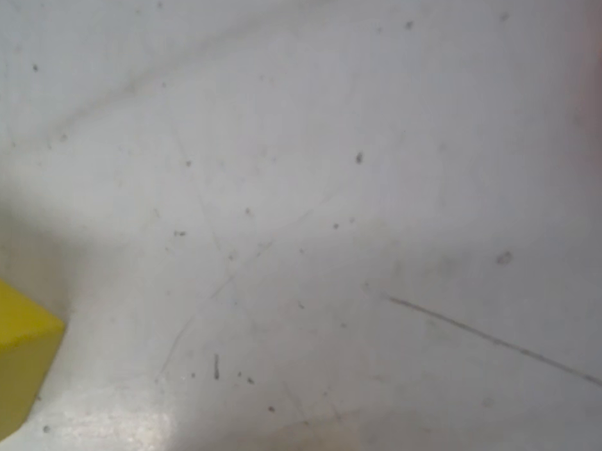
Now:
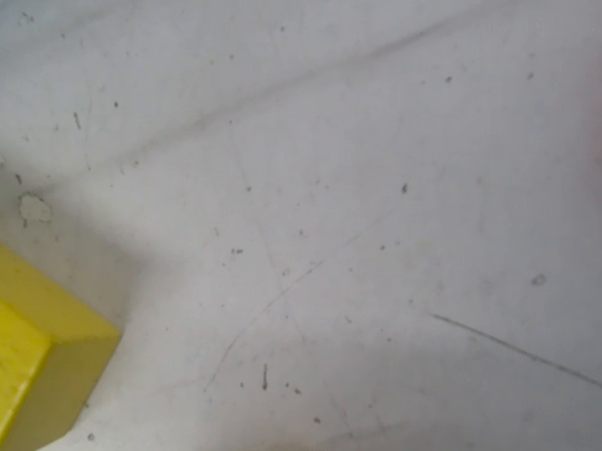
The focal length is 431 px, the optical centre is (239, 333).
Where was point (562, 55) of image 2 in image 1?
out of view
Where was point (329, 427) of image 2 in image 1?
[284, 416]
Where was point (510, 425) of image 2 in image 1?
[469, 410]
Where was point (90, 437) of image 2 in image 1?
[45, 429]
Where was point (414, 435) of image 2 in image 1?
[371, 422]
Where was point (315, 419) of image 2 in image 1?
[270, 408]
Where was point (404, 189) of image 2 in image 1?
[358, 159]
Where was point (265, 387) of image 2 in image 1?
[217, 376]
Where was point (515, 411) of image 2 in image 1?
[475, 397]
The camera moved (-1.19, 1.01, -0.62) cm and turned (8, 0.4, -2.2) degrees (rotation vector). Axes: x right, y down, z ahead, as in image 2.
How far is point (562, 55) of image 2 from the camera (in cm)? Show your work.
In image 1: out of view, so can't triangulate
Depth by eye ≈ 8.3 cm
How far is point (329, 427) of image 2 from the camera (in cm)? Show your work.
In image 1: (284, 416)
Lens distortion: small
Corrected for the turn = (284, 416) rotated by (-8, -0.4, 2.2) degrees = (278, 482)
Parallax in y = 482 − 427 = 55 px
Pixels from centre = 482 − 333 = 149 px
Depth = (focal length × move down − pixels from centre × move ahead) ÷ parallax = (431 × 1.01 − 149 × (-0.62)) ÷ 55 = (435.31 − (-92.38)) ÷ 55 = 527.69 ÷ 55 = 9.6 cm
